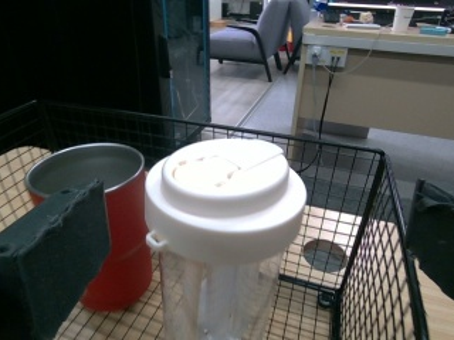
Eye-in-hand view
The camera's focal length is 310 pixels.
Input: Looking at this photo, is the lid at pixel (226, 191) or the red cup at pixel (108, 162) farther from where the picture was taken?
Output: The red cup.
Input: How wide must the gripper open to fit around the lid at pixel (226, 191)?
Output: Around 7.7 centimeters.
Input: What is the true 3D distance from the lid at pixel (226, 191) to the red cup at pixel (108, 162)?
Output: Around 17.3 centimeters.
